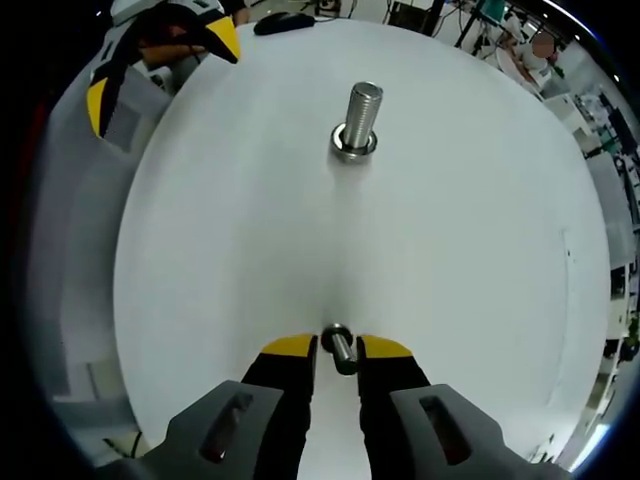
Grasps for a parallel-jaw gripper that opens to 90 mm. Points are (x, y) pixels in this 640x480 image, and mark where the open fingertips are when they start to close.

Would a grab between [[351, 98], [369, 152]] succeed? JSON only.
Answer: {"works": true}

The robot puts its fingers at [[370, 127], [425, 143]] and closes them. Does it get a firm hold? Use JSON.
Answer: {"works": false, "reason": "finger_hits_object"}

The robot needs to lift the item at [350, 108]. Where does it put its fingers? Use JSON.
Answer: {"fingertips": [[329, 116], [387, 130]]}

